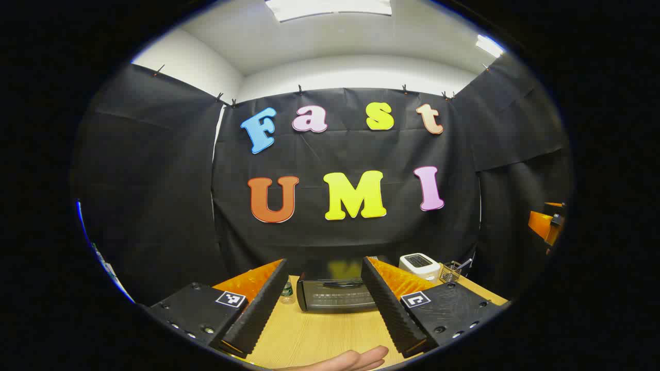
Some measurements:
Input: Relative to the camera, is the surface at [296, 309] farther off than the surface at [334, 91]?
[A] No [B] Yes
Output: [A]
Input: Relative to the camera, is the surface at [266, 291] farther off than the surface at [382, 112]?
[A] Yes [B] No
Output: [B]
Input: Relative to the camera, is the surface at [212, 174] farther off than the surface at [255, 273]?
[A] Yes [B] No
Output: [A]
Input: So how far away from us is the surface at [444, 241] in this picture?
[A] 53.6 cm [B] 153.9 cm [C] 108.3 cm [D] 76.2 cm
Output: [D]
